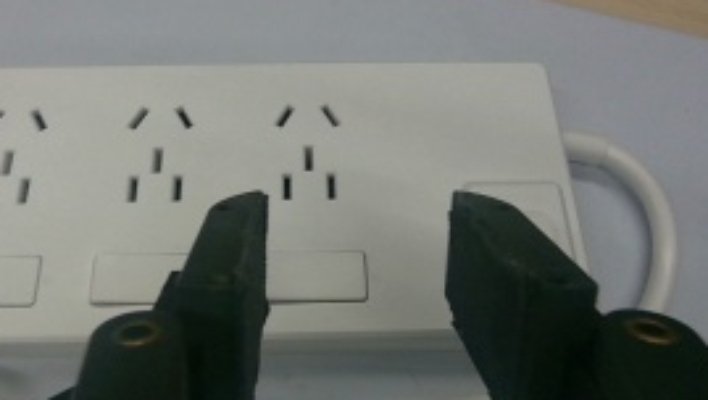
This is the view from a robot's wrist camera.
Q: how far away is the white power strip at (185, 198) from the point at (422, 106)
A: About 7.7 cm, straight-line.
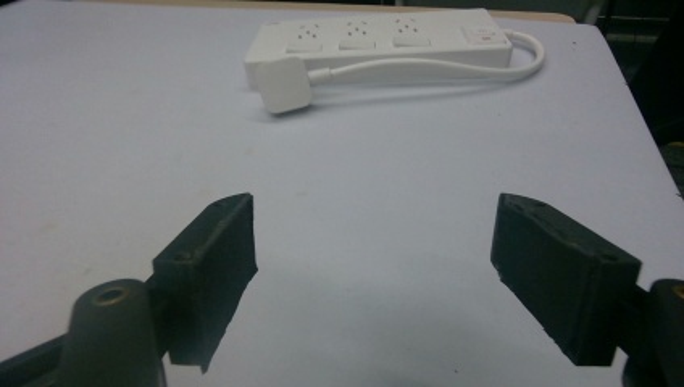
Q: how far away is the power strip at (387, 41) from the point at (552, 153)
A: About 15.6 cm, straight-line.
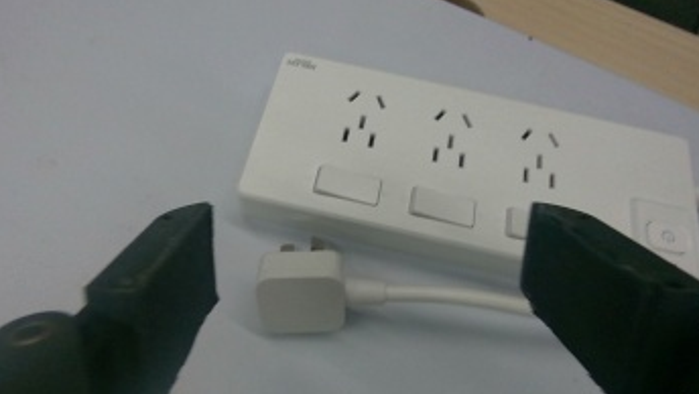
Q: how far away is the point at (129, 29) from the power strip at (468, 175)
A: About 21.5 cm, straight-line.
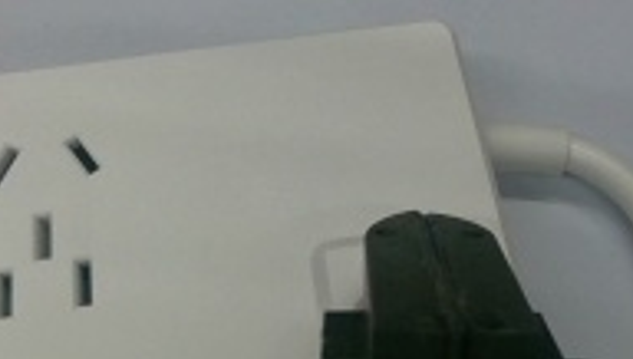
Q: how far away is the point at (84, 113) from the power strip at (57, 317)
A: About 3.8 cm, straight-line.
